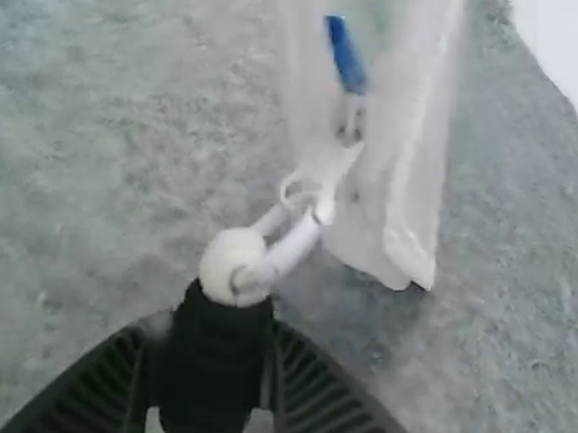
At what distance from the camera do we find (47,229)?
0.224 metres

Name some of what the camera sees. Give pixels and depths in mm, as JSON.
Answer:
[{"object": "white bead", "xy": [235, 262], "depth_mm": 119}]

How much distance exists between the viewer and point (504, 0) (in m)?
0.467

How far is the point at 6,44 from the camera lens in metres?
0.252

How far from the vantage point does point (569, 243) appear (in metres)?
0.369

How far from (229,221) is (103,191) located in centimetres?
5.5

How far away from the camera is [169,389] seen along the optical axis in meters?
0.118

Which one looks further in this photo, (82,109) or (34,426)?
(82,109)

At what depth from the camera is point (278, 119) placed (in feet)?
0.999

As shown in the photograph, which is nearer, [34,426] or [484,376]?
[34,426]

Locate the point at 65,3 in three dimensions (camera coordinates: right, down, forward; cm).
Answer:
(-10.5, -10.0, 27.6)

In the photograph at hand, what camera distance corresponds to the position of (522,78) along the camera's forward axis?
0.429 m

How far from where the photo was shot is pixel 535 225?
1.191 ft

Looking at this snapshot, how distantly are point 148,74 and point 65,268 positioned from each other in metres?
0.106

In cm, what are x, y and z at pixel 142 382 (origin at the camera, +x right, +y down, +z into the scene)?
(-2.7, 3.1, 11.1)

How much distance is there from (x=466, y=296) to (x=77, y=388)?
9.49 inches

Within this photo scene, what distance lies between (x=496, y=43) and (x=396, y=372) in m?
0.277

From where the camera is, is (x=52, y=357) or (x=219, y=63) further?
(x=219, y=63)
